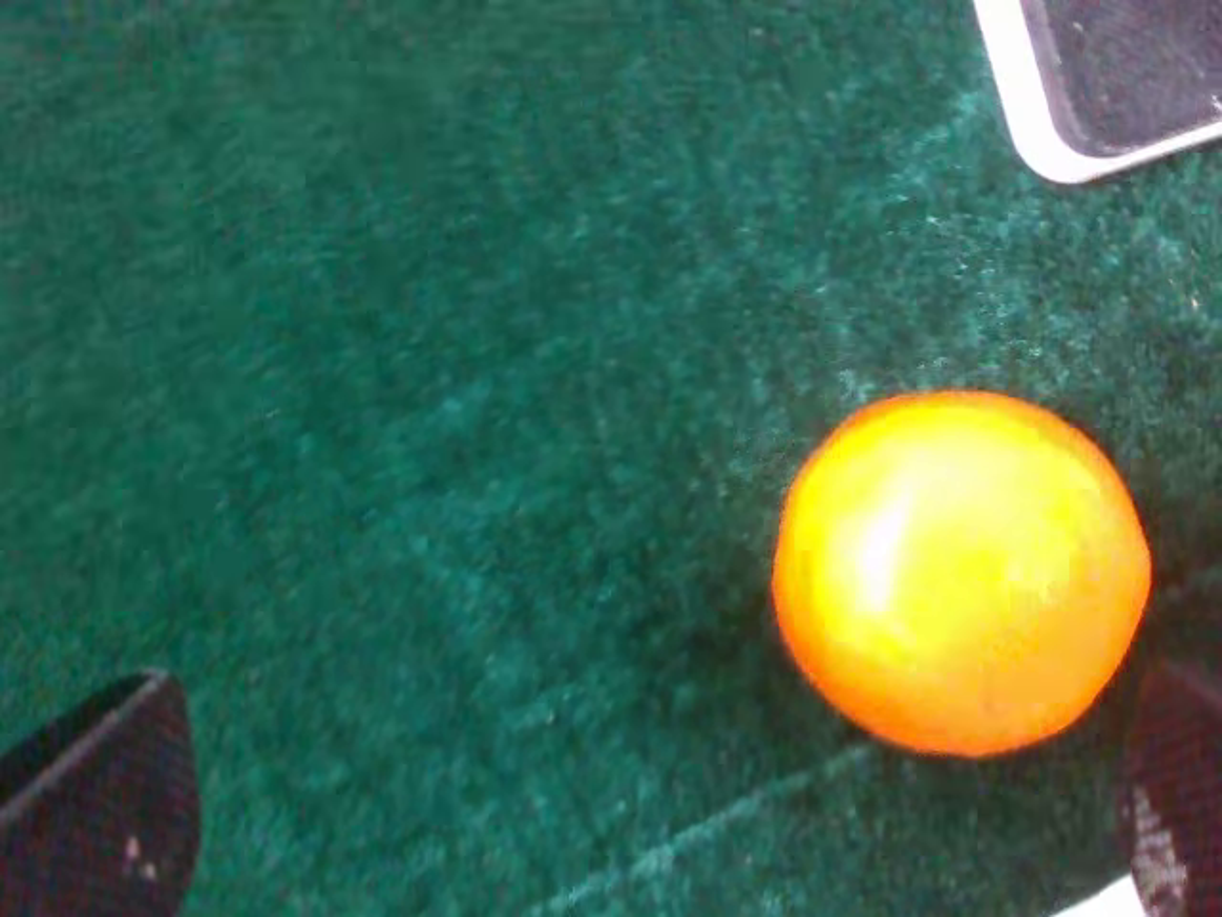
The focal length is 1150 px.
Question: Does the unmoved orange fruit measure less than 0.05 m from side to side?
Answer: no

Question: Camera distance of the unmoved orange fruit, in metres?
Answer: 0.223 m

